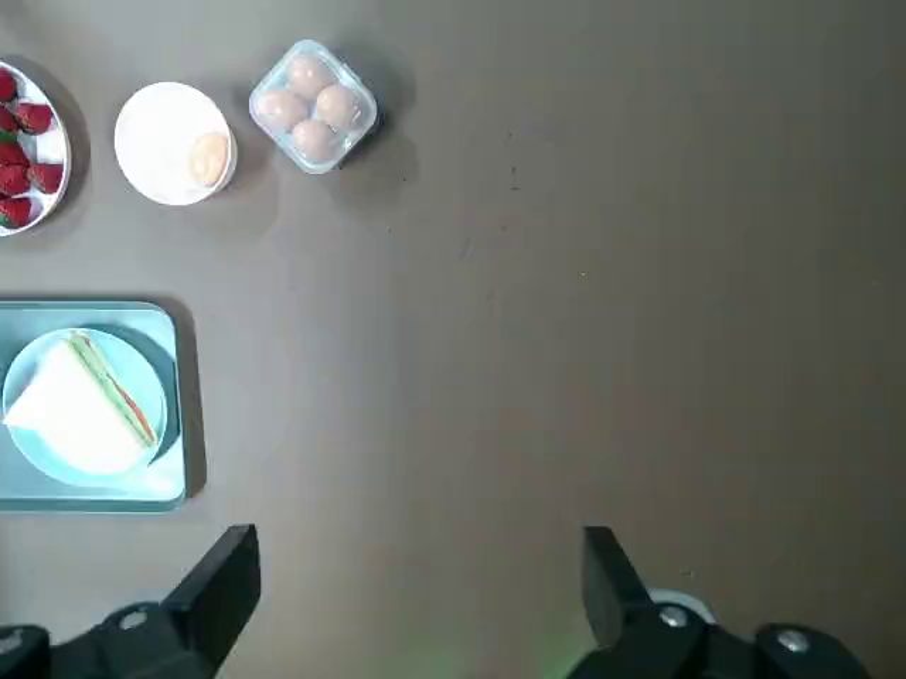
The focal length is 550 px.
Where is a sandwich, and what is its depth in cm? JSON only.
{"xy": [77, 403], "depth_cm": 57.9}
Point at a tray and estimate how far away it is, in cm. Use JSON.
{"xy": [143, 324], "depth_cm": 61.6}
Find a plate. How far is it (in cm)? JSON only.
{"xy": [130, 367], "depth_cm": 61.2}
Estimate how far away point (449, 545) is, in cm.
65.6
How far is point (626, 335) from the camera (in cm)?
61.1
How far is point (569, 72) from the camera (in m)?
0.57
